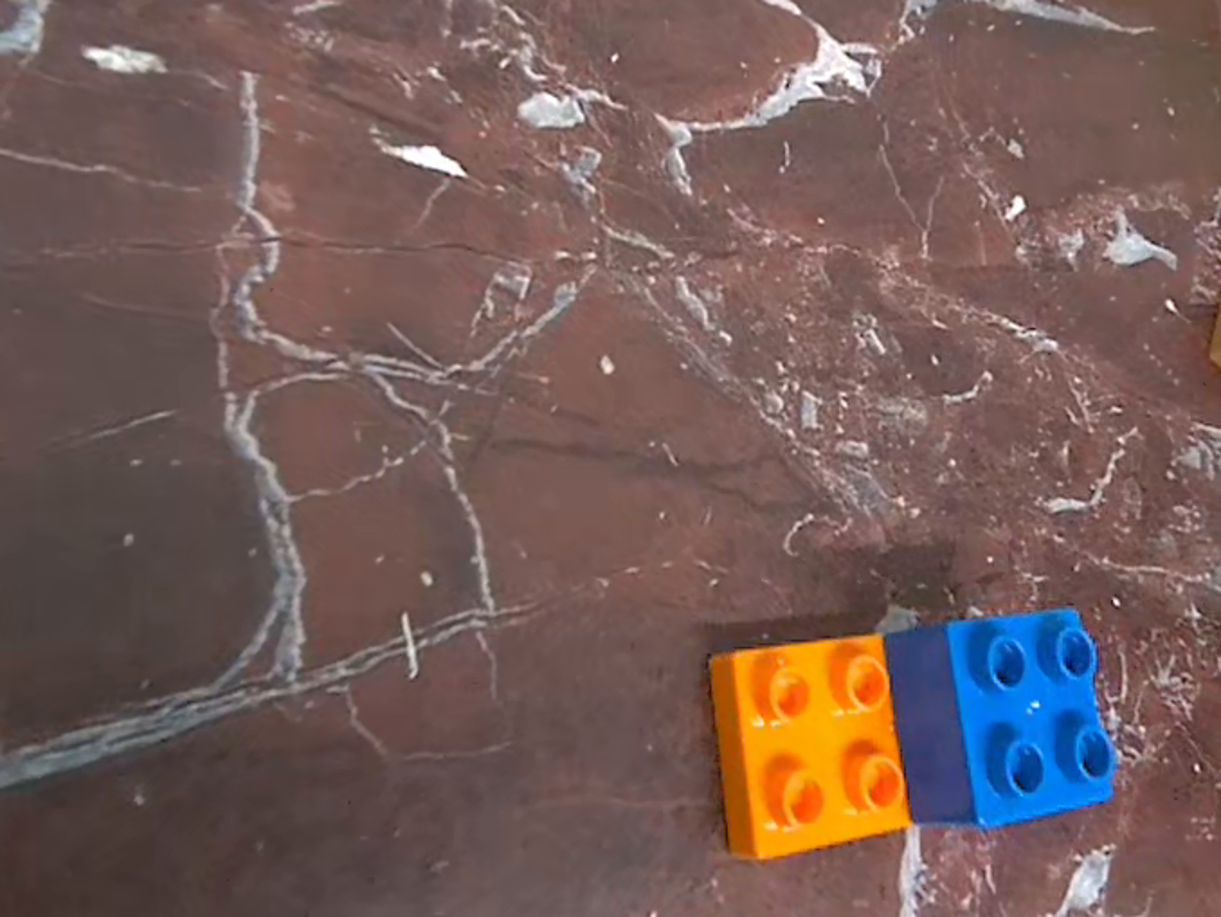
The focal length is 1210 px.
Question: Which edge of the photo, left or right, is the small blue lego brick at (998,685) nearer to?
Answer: right

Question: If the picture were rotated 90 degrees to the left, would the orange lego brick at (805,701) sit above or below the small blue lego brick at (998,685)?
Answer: below

